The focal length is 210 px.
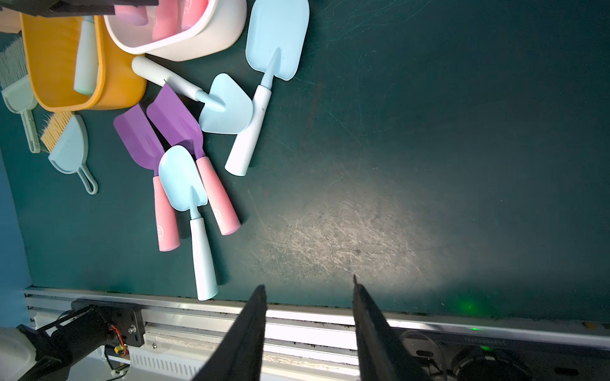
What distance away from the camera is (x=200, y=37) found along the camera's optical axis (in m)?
0.221

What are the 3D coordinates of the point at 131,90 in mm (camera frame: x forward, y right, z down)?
(300, -244, -118)

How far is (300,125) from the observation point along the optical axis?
253 mm

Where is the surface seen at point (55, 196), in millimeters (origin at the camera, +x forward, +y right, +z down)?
(425, -497, 30)

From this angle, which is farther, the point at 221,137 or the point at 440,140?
the point at 221,137

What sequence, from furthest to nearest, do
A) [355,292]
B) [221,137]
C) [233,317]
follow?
1. [233,317]
2. [221,137]
3. [355,292]

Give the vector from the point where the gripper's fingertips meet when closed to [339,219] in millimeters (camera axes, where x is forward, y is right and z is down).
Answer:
(154, 39, -8)

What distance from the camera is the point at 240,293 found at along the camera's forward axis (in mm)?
305

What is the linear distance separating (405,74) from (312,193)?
0.497ft

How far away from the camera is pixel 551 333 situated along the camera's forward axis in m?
0.196

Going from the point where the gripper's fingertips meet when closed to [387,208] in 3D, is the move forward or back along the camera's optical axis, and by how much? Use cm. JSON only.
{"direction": "forward", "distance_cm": 13.5}

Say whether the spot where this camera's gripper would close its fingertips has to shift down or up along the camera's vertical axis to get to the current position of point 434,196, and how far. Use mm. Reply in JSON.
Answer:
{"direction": "up", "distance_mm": 35}

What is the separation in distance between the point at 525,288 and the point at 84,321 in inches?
24.95

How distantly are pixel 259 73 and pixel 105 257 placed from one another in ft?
1.403

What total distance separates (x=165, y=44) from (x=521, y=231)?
38.7cm

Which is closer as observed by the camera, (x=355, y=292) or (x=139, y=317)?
(x=355, y=292)

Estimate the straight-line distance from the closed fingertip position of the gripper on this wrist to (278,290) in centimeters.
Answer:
21.1

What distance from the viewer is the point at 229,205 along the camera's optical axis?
0.931 feet

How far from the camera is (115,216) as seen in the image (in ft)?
1.231

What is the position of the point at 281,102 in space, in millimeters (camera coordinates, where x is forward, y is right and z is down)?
(258, -29, -88)

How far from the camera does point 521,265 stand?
199 millimetres

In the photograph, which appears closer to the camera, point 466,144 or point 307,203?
point 466,144

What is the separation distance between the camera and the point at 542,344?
0.649 feet

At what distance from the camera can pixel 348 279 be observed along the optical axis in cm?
25.3

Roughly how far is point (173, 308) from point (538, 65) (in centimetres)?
53.7

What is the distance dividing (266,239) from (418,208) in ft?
0.606

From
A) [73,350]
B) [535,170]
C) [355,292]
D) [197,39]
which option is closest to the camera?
[355,292]
